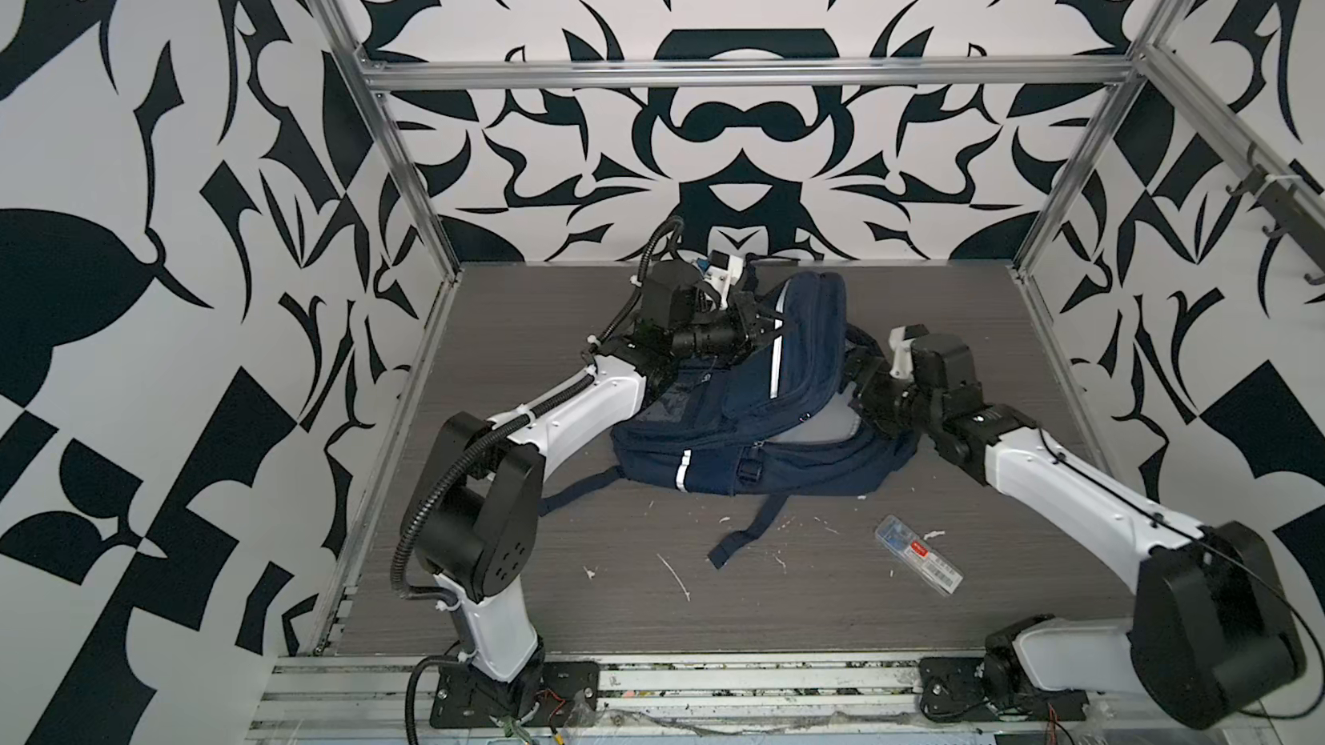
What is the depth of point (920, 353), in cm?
69.4
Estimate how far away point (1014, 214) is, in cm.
120.0
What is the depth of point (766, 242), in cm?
125.6
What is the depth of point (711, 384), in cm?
92.7
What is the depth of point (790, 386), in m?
0.777
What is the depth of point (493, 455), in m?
0.513
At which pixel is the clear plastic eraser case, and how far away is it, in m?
(892, 531), 0.879 m
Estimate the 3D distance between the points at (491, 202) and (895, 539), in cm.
93.1
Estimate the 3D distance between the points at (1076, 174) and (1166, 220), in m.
0.235
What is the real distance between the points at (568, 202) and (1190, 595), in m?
1.065
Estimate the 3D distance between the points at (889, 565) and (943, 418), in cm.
30.2
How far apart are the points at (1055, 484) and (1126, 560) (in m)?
0.083
